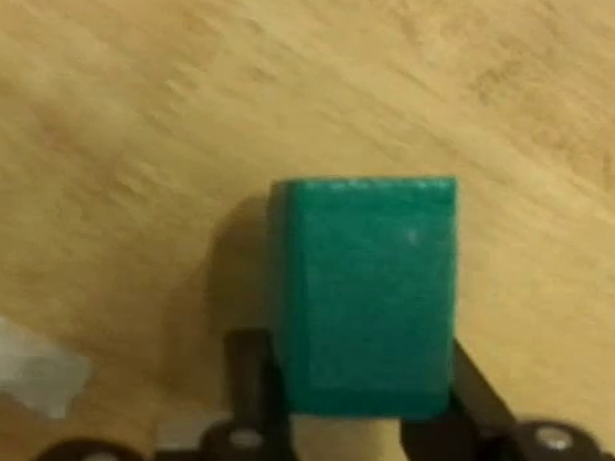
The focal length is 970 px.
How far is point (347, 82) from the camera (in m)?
0.176
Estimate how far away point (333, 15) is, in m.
0.175
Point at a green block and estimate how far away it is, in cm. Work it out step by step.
Pixel: (362, 229)
Edges: (363, 179), (363, 416)
Size in the image = 416 − 179 = 237 px
Actual size ≈ 3.4 cm
Distance = focal length × actual size ÷ size in the image = 970 × 3.4 ÷ 237 = 13.9 cm
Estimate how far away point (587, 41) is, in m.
0.182
